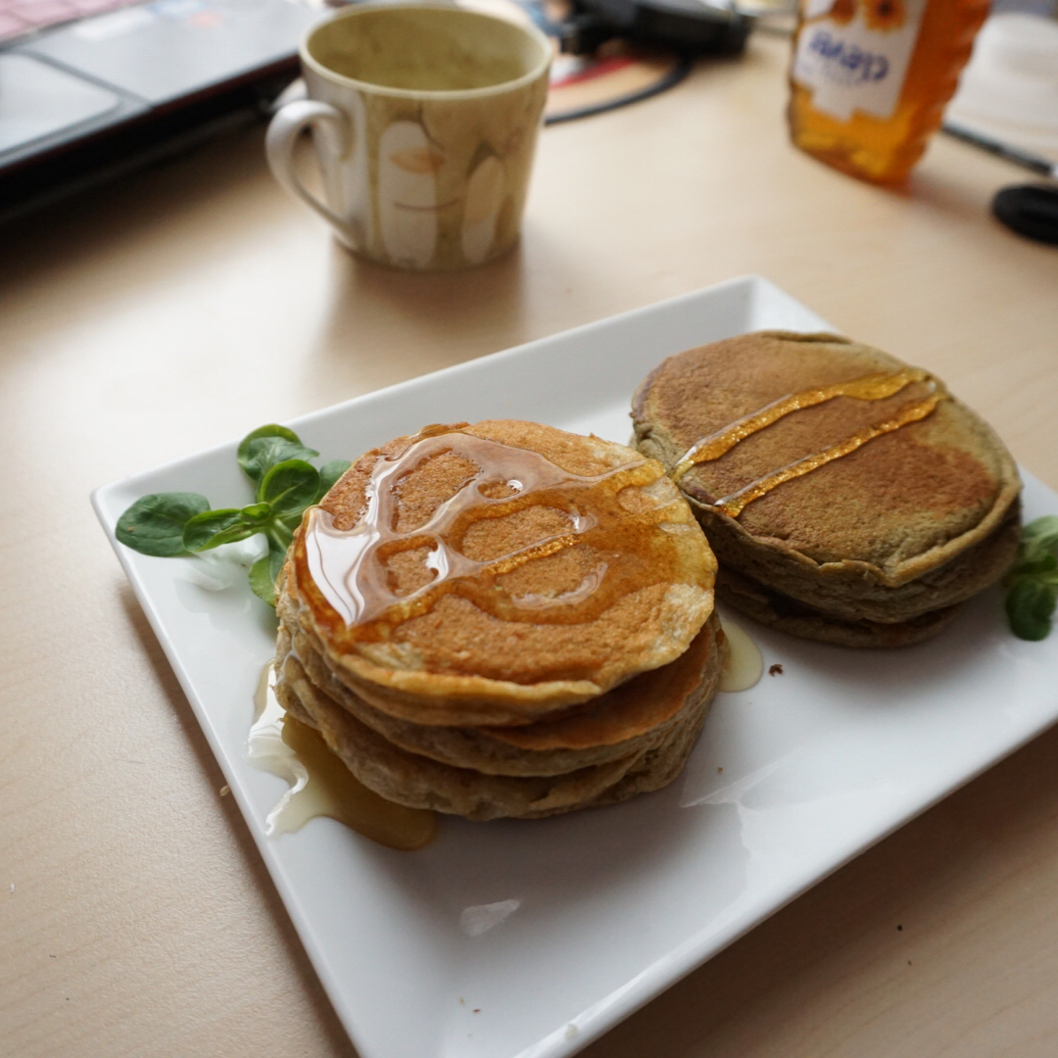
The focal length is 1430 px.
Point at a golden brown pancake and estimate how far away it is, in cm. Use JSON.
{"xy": [503, 620], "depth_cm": 31.9}
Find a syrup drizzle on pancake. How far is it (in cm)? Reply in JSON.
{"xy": [534, 484], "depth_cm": 34.9}
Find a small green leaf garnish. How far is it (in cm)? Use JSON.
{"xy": [233, 523], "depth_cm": 36.1}
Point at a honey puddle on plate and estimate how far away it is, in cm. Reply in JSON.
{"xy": [324, 780], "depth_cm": 32.3}
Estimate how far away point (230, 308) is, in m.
0.484
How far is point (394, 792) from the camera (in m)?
0.316
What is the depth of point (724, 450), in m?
0.376
